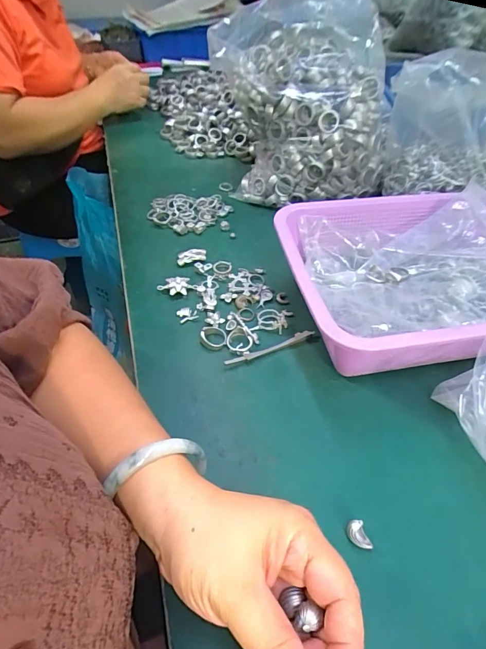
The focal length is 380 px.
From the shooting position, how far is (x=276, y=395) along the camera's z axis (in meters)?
0.349

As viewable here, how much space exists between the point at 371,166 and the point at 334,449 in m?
0.408

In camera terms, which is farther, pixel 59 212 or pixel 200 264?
pixel 59 212

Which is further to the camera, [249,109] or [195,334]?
[249,109]

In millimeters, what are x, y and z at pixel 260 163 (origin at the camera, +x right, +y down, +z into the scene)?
(28, -245, 591)

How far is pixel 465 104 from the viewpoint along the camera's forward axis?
1.674ft

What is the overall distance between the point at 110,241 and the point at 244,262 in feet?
1.225

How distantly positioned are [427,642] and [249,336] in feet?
0.896

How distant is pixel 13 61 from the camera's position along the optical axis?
2.167 ft

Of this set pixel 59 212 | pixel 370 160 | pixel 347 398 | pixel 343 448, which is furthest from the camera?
pixel 59 212

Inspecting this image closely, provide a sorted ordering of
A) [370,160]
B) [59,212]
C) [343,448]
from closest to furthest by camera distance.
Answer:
[343,448] < [370,160] < [59,212]

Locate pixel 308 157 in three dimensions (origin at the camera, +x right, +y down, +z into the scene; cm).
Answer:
(8.9, -22.5, 51.8)

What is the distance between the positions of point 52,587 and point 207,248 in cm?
41.2

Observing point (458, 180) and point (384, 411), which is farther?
point (458, 180)

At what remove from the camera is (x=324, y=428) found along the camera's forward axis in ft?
1.053

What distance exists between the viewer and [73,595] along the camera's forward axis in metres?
0.149

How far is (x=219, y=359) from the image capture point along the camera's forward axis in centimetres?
37.5

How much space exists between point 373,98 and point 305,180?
0.130 metres

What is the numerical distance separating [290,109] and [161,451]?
0.477 metres

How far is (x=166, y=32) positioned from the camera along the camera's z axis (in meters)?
1.027

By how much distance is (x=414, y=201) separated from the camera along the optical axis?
0.455 m

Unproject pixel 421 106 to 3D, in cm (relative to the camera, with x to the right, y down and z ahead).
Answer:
(23.5, -28.5, 50.1)

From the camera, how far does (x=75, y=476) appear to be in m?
0.189
